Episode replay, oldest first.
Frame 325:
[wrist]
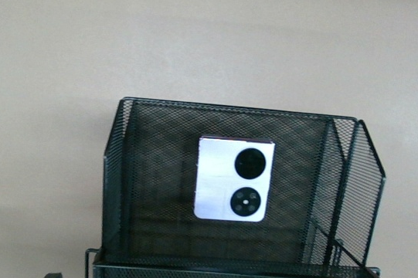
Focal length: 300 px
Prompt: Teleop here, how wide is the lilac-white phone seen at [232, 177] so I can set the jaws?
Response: 7.5 centimeters

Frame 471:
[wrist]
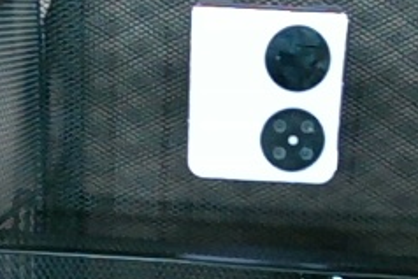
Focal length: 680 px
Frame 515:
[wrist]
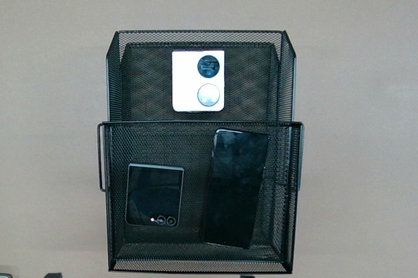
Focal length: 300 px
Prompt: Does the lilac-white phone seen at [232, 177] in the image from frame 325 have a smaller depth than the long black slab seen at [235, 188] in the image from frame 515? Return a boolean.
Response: True

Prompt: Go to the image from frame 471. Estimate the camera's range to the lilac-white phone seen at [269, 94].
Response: 33.1 centimeters

